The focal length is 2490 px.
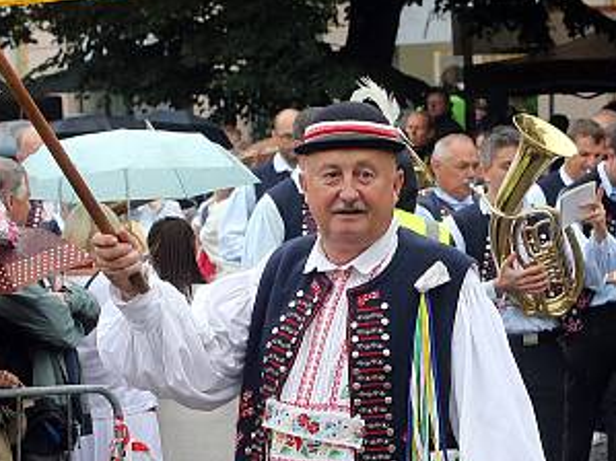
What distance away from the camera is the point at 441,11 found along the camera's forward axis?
25555mm

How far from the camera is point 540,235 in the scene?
1008 cm

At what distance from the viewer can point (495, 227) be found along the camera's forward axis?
10.1 metres

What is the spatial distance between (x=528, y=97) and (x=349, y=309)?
23747 mm

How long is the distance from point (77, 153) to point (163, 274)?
284 centimetres

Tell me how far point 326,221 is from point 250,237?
4942 millimetres

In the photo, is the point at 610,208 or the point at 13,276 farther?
the point at 610,208

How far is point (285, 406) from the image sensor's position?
5.78m

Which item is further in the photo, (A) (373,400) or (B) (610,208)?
(B) (610,208)

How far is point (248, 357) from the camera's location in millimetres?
5949

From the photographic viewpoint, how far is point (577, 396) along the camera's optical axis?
37.2 ft

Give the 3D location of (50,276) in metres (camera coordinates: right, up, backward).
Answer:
(-0.90, -0.16, -8.74)

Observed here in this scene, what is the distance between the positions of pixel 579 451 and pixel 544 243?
5.95 ft

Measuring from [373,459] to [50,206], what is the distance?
7.34 meters

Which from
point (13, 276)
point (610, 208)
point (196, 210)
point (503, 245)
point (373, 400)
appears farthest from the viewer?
point (196, 210)

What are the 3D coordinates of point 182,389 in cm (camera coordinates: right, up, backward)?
(-30, -38, -597)

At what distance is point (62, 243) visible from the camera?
27.4ft

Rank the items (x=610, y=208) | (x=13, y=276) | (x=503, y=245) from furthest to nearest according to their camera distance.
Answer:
(x=610, y=208), (x=503, y=245), (x=13, y=276)

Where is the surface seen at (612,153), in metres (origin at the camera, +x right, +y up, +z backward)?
(1.53, 0.39, -12.56)

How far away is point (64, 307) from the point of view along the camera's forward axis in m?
8.80

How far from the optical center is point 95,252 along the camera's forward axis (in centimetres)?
558

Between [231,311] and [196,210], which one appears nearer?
[231,311]

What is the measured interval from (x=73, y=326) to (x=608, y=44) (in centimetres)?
1764
